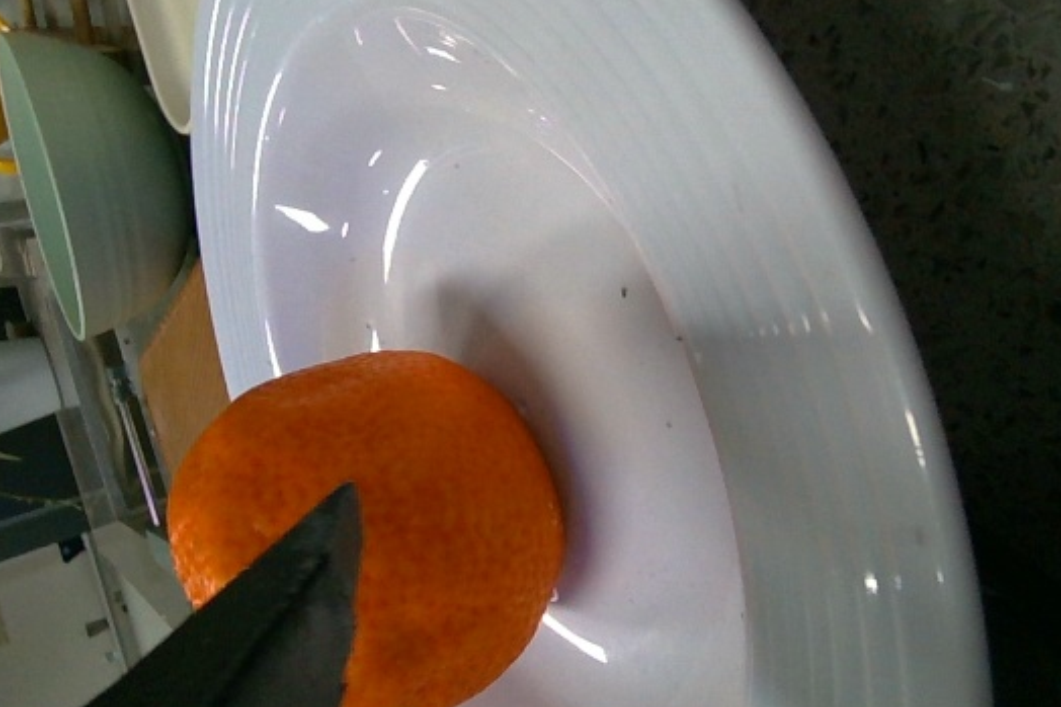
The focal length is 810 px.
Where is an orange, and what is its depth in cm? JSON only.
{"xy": [464, 539], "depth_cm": 13.4}
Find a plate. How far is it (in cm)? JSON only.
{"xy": [499, 138], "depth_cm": 14.0}
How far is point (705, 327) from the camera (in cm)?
7.8
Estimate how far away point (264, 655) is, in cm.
7.2
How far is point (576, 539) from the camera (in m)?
0.156
